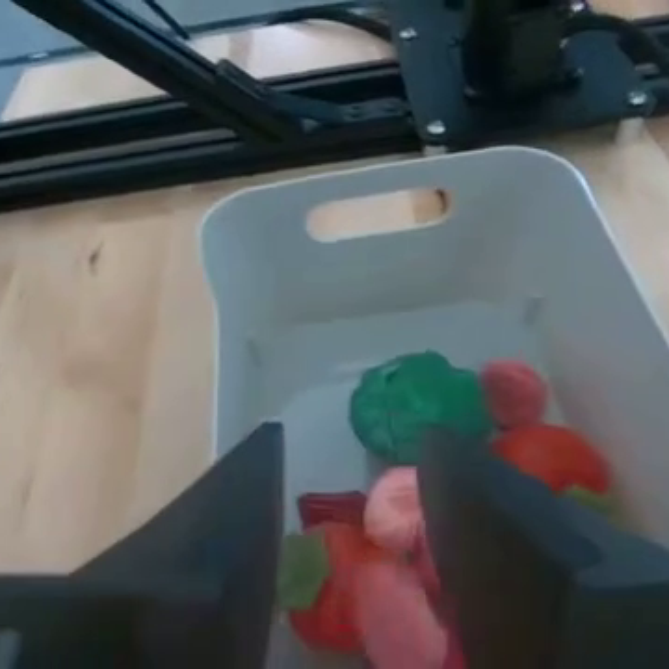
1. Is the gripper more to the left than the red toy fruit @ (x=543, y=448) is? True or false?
true
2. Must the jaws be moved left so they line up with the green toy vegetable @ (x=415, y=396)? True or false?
false
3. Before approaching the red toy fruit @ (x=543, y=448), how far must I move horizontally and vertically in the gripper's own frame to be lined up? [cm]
right: 6.9, down: 4.9
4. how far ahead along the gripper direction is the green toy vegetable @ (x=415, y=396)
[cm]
8.7
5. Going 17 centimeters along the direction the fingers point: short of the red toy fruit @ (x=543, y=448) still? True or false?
false
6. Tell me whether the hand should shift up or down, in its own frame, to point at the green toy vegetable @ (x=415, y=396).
down
